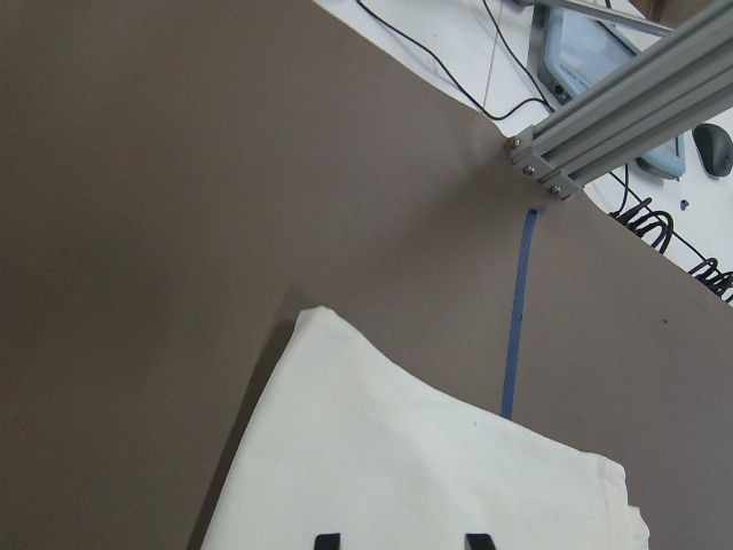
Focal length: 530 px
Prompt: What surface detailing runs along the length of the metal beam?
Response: Straight parallel grooves

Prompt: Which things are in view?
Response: In view are a white cloth, a brown surface, a blue strip, a grooved metal beam, black cables, a computer mouse and a pale blue and grey device.

Prompt: Tell me which of the cloth seen at column 401, row 481 and the spot at pixel column 265, row 23 sits nearer to the lens.
Response: The cloth seen at column 401, row 481.

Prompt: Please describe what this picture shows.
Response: The picture shows a tabletop seen from above, with a piece of white fabric lying on it and a metal beam and some equipment near the upper right corner.

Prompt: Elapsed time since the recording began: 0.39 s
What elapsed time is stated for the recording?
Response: The stated elapsed time is 0.39 s.

